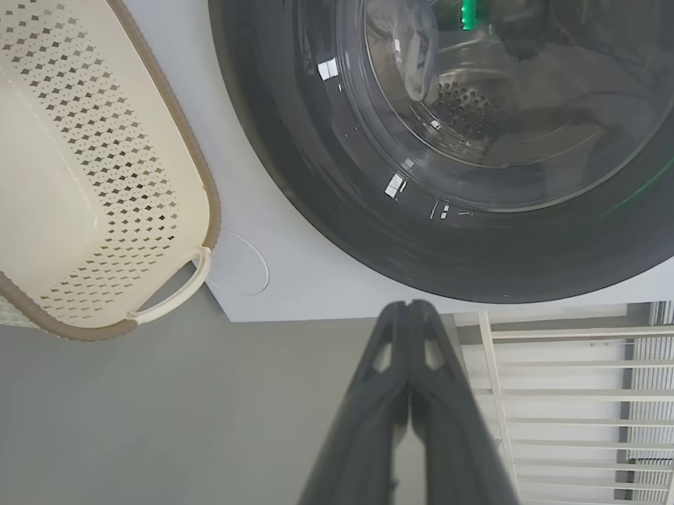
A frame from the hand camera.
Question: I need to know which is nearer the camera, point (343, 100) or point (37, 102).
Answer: point (343, 100)

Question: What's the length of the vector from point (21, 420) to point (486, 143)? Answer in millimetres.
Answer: approximately 495 millimeters

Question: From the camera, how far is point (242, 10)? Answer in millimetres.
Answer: approximately 346 millimeters

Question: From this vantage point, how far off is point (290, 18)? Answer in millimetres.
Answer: approximately 344 millimeters

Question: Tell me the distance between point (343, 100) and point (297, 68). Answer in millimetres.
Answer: approximately 48 millimeters

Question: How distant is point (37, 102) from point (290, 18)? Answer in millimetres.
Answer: approximately 277 millimeters

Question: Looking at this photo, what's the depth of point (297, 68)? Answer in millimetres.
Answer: approximately 363 millimeters

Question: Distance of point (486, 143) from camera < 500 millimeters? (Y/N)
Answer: Y

